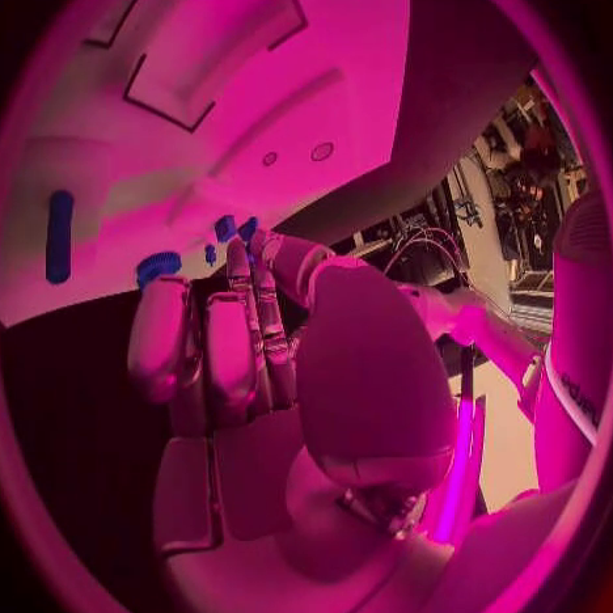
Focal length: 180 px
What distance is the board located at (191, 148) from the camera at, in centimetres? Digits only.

8.2

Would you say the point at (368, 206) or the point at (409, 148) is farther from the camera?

point at (368, 206)

